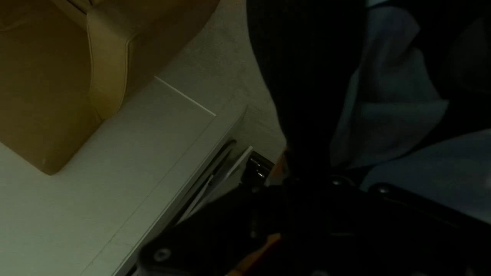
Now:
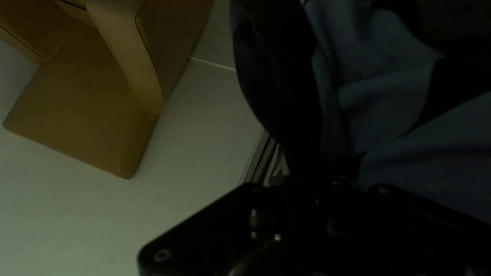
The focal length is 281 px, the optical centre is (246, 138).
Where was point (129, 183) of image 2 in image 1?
[49, 179]
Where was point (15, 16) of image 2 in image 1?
out of view
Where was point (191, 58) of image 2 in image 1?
[156, 77]
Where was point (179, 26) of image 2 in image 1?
[159, 53]
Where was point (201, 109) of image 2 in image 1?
[149, 127]
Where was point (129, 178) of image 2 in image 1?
[50, 174]
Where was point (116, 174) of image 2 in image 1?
[38, 167]
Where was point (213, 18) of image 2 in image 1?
[186, 50]
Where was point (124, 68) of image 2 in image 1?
[94, 72]
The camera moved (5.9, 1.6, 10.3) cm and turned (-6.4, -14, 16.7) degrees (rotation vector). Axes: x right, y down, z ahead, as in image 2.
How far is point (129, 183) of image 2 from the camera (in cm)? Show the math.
In image 1: (49, 179)
Lens distortion: small
With the camera's turn undone = (49, 179) rotated by (6.4, 14, -16.7) degrees = (152, 183)
Parallax in x = 152 - 129 = 23 px
Pixels from centre = 152 - 246 = -94 px
Depth = (focal length · move right - pixels from centre · move ahead) / parallax = (281 · 5.9 - (-94) · 10.3) / 23 = (1657.9 - (-968.2)) / 23 = 2626.1 / 23 = 114.2 cm
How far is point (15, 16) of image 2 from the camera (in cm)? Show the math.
In image 1: out of view, so can't triangulate
Estimated depth ≈ 97.5 cm
